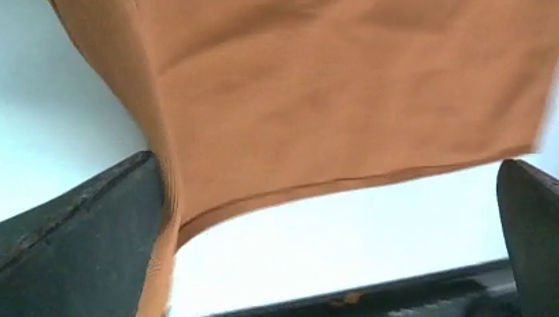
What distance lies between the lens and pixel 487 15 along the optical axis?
0.367 meters

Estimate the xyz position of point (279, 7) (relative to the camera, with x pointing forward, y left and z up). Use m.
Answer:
(0.263, 0.000, 0.069)

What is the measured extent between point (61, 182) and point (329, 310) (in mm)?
220

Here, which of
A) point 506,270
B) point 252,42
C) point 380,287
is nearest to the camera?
point 252,42

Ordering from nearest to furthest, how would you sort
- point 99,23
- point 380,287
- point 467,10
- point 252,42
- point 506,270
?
point 99,23, point 252,42, point 467,10, point 380,287, point 506,270

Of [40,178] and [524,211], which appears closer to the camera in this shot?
[524,211]

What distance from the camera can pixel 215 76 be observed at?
0.259m

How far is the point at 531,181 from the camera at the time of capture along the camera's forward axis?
12.1 centimetres

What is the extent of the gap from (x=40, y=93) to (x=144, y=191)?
0.098 meters

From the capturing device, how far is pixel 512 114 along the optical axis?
1.450 feet

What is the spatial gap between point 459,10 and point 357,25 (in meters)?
0.088

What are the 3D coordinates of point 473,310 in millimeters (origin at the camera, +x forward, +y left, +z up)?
(526, -176, -136)

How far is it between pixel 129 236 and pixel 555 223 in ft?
0.288

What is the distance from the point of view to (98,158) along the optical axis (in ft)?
0.793

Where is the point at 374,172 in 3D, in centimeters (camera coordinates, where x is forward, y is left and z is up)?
(36.1, -6.0, -0.8)

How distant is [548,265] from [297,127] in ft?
0.656

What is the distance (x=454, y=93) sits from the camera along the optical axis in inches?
14.94

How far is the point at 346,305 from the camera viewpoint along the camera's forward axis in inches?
15.98

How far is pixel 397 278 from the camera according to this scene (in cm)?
43.1

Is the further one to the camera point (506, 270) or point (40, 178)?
point (506, 270)

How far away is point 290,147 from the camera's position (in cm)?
30.7

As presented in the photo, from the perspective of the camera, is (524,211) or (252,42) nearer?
(524,211)

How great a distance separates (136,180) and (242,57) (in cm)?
13.7
